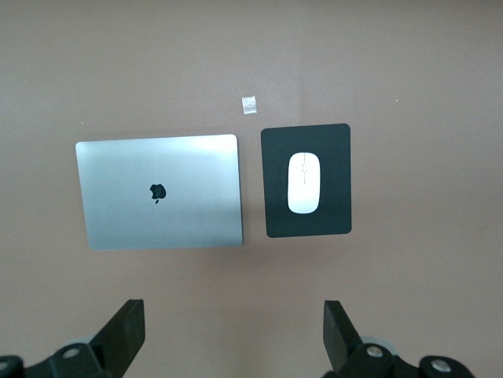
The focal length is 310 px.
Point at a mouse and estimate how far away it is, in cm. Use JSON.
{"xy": [304, 163], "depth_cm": 56.5}
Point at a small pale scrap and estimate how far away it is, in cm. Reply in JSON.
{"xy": [248, 101], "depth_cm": 55.1}
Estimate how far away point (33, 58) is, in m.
0.55
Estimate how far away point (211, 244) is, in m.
0.59
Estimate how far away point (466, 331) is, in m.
0.61
